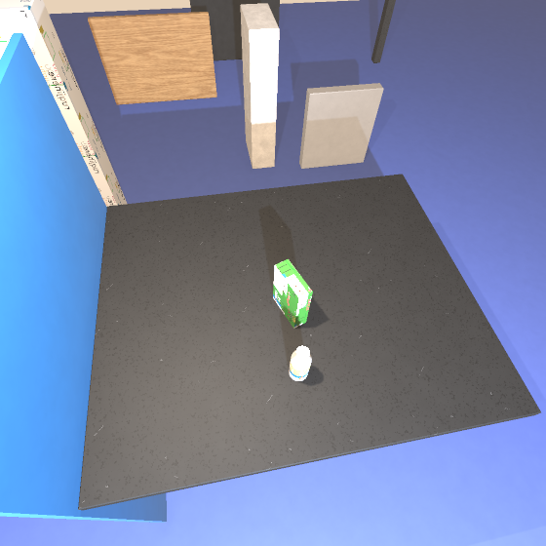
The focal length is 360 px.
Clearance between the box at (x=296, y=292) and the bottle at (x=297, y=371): 0.092 metres
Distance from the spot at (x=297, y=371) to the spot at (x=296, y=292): 0.180 metres
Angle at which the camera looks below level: 55°
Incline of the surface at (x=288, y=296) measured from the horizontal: 90°
